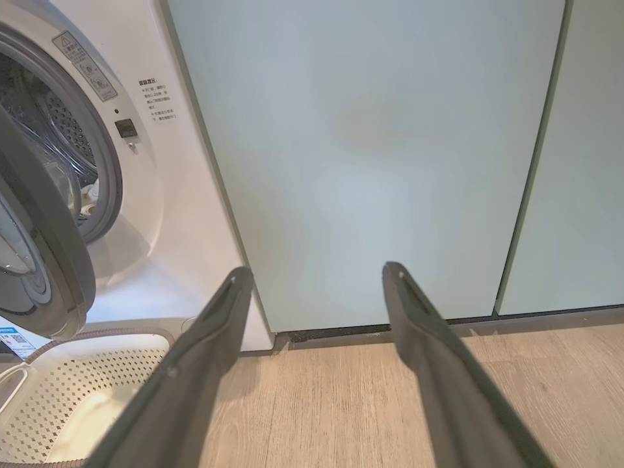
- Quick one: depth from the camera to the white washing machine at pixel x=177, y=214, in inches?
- Approximately 18.0 in.
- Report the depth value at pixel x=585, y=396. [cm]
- It's 51.1 cm away.
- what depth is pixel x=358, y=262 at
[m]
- About 0.504 m from the camera.
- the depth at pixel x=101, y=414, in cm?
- Somewhere near 59.8 cm.
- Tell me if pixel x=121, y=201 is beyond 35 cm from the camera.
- yes
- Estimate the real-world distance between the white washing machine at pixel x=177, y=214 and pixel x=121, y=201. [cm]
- Around 9.9 cm, point to point.
